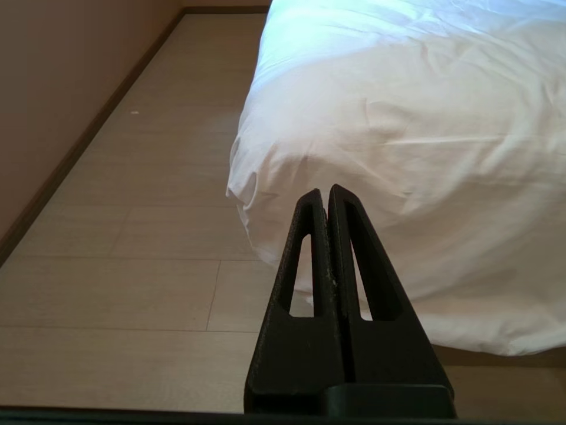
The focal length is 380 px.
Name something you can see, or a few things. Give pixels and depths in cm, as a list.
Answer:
- pale plank floor [150, 236]: 103.5 cm

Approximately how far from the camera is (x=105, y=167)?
1262mm

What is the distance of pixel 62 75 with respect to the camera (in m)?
1.257

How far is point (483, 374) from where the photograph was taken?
75.8 centimetres

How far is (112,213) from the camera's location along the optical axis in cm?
110.6

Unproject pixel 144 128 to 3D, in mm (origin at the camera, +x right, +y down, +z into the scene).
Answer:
(-507, -309, 1418)

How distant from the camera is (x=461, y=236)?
40.5cm

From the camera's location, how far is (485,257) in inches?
16.30

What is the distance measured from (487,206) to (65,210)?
1.121 metres

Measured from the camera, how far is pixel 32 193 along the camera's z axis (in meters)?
1.111

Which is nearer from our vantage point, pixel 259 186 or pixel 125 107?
pixel 259 186

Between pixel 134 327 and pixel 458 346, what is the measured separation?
671mm

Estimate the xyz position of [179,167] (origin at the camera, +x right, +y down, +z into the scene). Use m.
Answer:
(-0.330, -0.143, 1.233)

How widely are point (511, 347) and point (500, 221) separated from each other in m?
0.191

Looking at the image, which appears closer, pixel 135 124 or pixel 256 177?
pixel 256 177

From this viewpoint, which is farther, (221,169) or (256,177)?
(221,169)

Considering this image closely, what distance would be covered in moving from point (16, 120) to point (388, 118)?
1.093 metres

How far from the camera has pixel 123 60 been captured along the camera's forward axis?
5.394 feet
